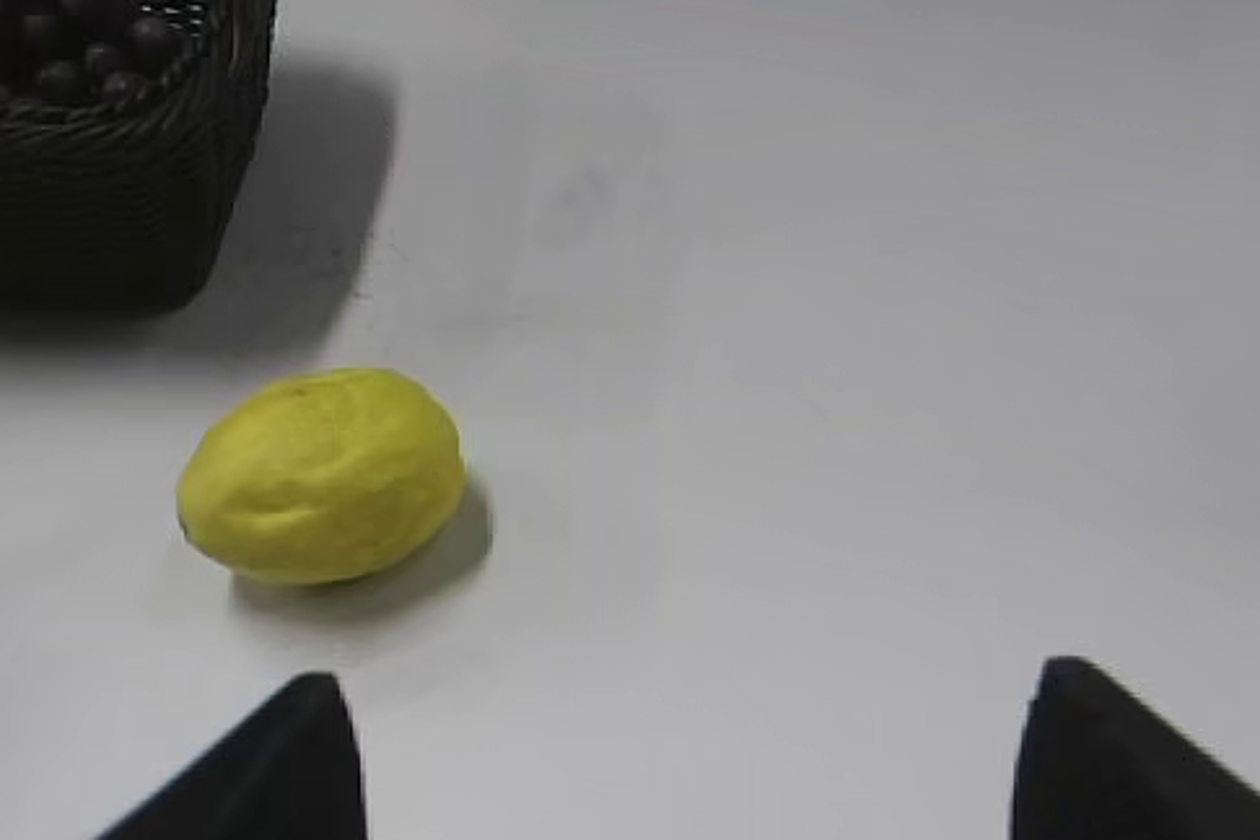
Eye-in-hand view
The camera sees the lemon seen at x=325, y=473 at a depth of 35.9 centimeters.
The estimated width of the lemon seen at x=325, y=473 is 8.1 centimeters.
